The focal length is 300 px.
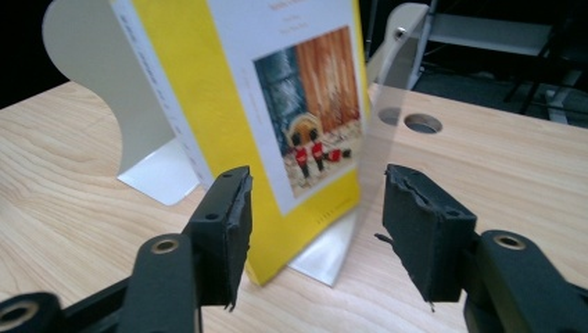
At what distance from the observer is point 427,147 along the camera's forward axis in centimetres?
36.2

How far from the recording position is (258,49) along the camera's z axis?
182 millimetres

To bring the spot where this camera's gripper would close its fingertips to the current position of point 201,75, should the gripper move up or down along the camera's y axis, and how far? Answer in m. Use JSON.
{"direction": "up", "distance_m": 0.057}

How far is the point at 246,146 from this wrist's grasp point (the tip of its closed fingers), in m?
0.094

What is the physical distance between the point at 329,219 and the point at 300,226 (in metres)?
0.034

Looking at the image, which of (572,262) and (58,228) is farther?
(58,228)

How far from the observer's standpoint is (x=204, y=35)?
16.1cm

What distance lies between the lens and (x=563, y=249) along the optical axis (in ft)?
0.845

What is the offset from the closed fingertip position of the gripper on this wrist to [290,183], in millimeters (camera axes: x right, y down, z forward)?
(-11, 7, 115)

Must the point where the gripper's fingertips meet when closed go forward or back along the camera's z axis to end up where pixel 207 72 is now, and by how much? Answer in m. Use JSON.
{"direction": "forward", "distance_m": 0.056}

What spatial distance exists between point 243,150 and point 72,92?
435 mm

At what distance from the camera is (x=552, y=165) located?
338 mm

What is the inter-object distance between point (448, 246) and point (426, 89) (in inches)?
76.51

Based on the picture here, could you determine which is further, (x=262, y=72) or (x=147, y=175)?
(x=147, y=175)

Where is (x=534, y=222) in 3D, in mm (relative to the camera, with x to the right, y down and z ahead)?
(225, 53, 279)

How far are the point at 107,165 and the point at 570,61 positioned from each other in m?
1.580

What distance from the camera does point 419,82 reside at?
1.867 meters

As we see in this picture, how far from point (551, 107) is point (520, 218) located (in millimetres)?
1752

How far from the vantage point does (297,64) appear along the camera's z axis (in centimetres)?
20.1

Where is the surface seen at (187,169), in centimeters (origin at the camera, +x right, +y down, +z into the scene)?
(-11.7, 0.4, 33.5)

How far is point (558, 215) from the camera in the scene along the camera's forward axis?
0.284m

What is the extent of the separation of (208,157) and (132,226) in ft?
0.495

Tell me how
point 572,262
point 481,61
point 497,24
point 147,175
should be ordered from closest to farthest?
point 572,262
point 147,175
point 497,24
point 481,61

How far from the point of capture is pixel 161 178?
325mm

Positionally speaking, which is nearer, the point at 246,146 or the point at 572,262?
the point at 246,146

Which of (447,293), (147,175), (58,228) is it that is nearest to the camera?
(447,293)

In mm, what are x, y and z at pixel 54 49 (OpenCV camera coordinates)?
(-192, -94, 240)
